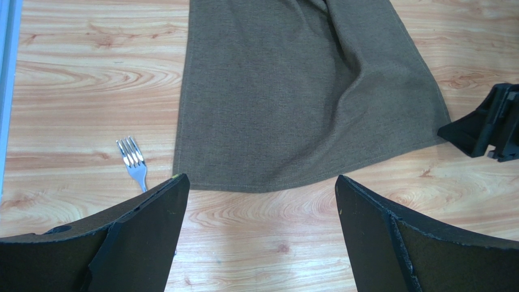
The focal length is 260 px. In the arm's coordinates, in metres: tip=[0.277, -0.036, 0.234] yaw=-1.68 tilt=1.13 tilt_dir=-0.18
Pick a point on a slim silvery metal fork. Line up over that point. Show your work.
Slim silvery metal fork: at (134, 161)
Going straight down, the gripper lands at: (237, 201)
Offset right in the picture: about -0.140 m
Offset up in the picture: about 0.049 m
Picture right, in the arm's axes = (cos(yaw), sin(yaw)) = (cos(-1.68), sin(-1.68)) = (-0.109, -0.994)
Picture up, in the arm's axes = (-sin(yaw), cos(yaw)) = (0.994, -0.109)
Move = offset right * picture right + offset up * picture up = -0.140 * (-0.109, -0.994) + 0.049 * (0.994, -0.109) = (0.064, 0.134) m
Goal = tip + move = (0.277, -0.036) + (0.064, 0.134) = (0.341, 0.098) m
Distance to move = sqrt(0.064^2 + 0.134^2) = 0.148 m
Already lined up (within 0.02 m)? 0.148 >= 0.02, so no
